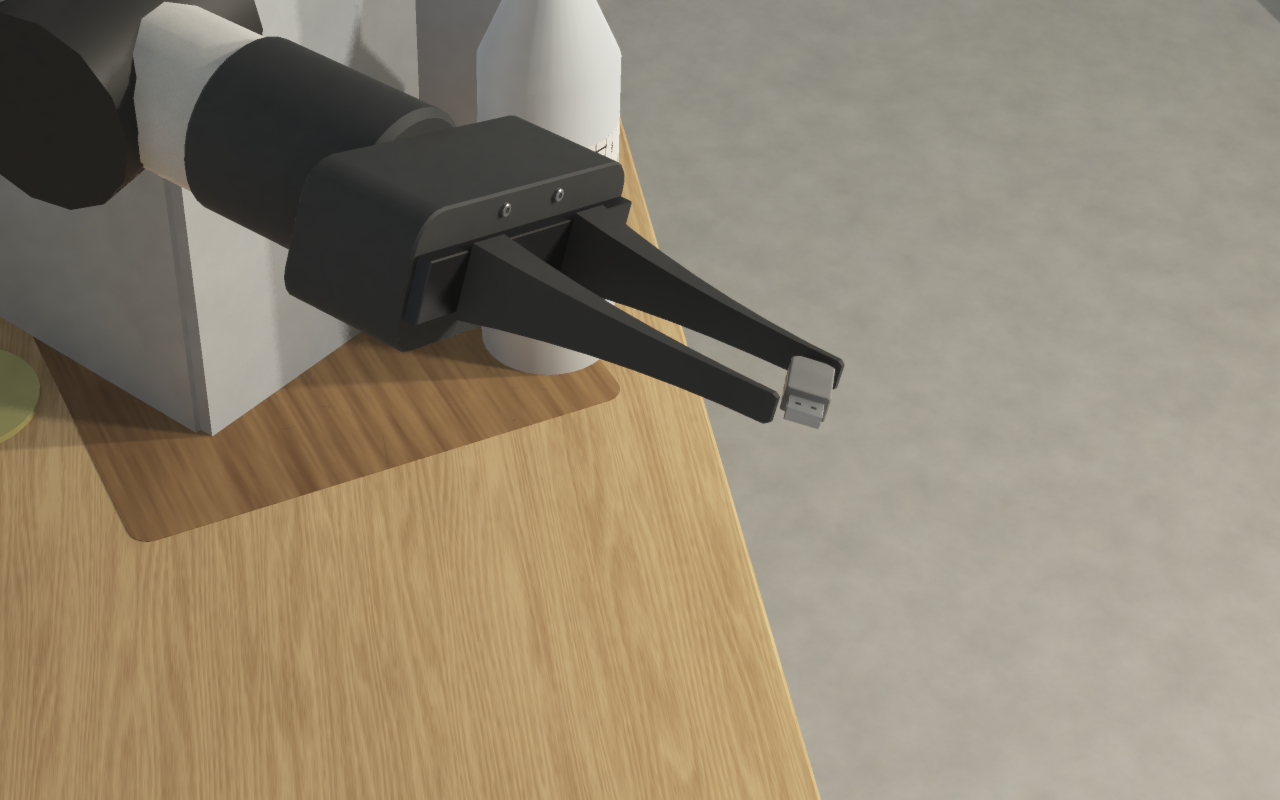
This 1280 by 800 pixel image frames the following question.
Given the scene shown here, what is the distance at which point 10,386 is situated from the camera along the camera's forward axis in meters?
1.249

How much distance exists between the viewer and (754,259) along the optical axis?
9.345 feet

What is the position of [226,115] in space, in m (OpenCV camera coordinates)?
(-0.148, -0.102, 0.811)

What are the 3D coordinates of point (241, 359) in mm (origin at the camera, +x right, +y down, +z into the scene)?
(-215, -22, 1220)

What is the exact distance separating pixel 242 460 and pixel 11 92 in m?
0.399

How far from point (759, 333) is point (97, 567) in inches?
19.53

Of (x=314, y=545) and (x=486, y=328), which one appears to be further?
(x=486, y=328)

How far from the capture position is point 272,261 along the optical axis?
3.958ft

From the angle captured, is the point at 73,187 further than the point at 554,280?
Yes

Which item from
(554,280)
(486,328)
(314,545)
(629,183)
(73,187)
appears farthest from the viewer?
(629,183)

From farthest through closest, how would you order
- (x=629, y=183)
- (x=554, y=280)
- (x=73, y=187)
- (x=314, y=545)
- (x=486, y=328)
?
1. (x=629, y=183)
2. (x=486, y=328)
3. (x=314, y=545)
4. (x=73, y=187)
5. (x=554, y=280)

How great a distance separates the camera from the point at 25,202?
3.994ft

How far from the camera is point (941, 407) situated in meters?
2.639

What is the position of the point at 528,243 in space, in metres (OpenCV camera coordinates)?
(-0.039, -0.055, 0.791)

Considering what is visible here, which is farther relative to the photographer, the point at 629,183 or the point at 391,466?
the point at 629,183

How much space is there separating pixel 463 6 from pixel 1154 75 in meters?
2.026

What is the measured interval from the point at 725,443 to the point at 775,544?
17.1 cm

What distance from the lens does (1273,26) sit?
3.323 meters

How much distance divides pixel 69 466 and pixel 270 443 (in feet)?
0.350

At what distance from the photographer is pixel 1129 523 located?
98.30 inches

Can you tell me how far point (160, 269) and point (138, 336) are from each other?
6.3 cm

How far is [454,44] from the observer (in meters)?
1.398

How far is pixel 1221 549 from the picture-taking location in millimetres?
2469
